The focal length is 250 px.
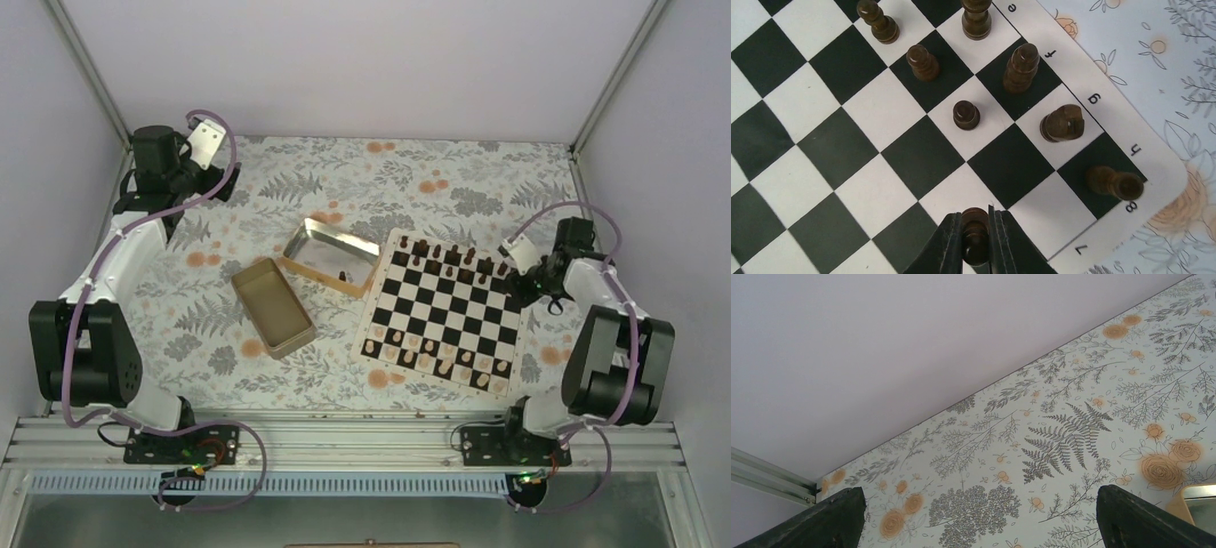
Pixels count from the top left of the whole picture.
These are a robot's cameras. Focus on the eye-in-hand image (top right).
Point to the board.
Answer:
[902,154]

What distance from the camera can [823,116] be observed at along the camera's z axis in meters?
0.15

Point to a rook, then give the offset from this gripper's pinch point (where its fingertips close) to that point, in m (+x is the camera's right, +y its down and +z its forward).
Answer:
[1115, 182], offset (0.064, -0.014, 0.018)

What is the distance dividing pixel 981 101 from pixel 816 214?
122 mm

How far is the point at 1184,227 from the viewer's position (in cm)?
14.0

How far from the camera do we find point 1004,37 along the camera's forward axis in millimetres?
148

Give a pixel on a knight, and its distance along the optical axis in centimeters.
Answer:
(1062, 123), 11.3 centimeters

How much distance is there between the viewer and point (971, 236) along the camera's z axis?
0.286ft

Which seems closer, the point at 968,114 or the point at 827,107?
the point at 968,114

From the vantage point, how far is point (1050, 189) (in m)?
0.14

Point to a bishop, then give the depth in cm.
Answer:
(1021, 67), 11.1 cm

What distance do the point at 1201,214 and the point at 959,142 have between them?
145 mm

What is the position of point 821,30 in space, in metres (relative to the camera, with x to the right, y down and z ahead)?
(-0.096, -0.069, 0.153)

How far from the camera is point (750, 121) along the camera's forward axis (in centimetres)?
15.2

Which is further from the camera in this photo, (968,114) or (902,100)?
(902,100)

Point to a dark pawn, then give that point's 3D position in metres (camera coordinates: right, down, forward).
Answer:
(975, 235), at (0.000, 0.035, 0.088)

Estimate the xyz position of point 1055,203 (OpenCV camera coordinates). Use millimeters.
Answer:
(47, 37, 143)

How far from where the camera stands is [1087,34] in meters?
0.15

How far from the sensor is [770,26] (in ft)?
0.51

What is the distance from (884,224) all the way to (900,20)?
0.12 meters

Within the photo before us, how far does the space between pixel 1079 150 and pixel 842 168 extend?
143 millimetres
